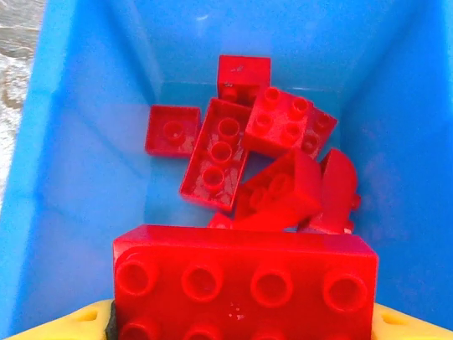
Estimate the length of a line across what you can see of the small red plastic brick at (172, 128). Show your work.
Real span ≈ 3.2 cm
Edge pixels: (171, 155), (174, 106)
Span in the image = √((174 - 171)² + (155 - 106)²) = 49 px
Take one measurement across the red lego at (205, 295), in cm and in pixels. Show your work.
Real span ≈ 6.0 cm
Edge pixels: (115, 289), (372, 308)
Span in the image = √((372 - 115)² + (308 - 289)²) = 258 px
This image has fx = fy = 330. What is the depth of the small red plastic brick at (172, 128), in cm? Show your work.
Distance from the camera = focal length × real span / span in the image = 330 × 3.2 / 49 = 21.6 cm
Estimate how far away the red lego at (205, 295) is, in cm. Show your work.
Distance from the camera = focal length × real span / span in the image = 330 × 6.0 / 258 = 7.7 cm
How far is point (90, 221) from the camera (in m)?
0.138
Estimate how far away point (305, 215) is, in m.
0.166
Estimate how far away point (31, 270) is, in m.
0.101
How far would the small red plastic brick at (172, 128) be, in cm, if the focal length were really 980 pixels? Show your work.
Distance from the camera = focal length × real span / span in the image = 980 × 3.2 / 49 = 64.0 cm
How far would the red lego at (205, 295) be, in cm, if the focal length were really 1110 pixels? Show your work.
Distance from the camera = focal length × real span / span in the image = 1110 × 6.0 / 258 = 25.8 cm
